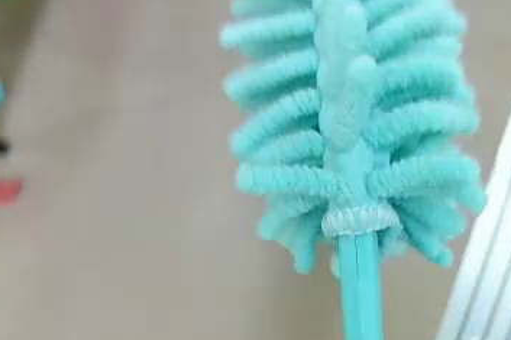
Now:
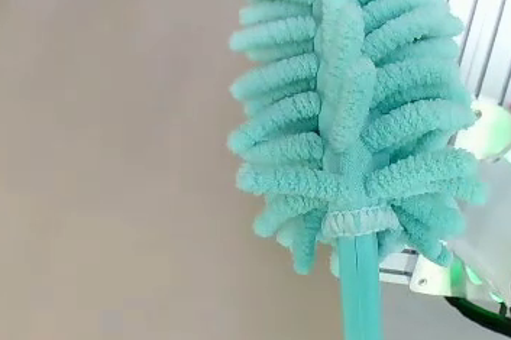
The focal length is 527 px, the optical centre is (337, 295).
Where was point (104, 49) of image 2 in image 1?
[152, 277]
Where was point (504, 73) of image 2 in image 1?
[510, 321]
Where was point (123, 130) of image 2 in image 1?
out of view
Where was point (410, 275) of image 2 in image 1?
out of view
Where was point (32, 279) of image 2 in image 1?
out of view
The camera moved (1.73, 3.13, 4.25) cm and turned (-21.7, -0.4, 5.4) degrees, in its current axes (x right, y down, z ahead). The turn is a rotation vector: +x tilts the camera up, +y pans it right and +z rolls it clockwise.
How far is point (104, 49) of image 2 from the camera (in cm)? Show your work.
In image 1: (152, 277)
Lens distortion: too large to triangulate
Depth by eye: about 33.0 cm
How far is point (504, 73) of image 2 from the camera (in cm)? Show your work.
In image 1: (510, 321)
Lens distortion: too large to triangulate
Depth by eye: about 51.1 cm
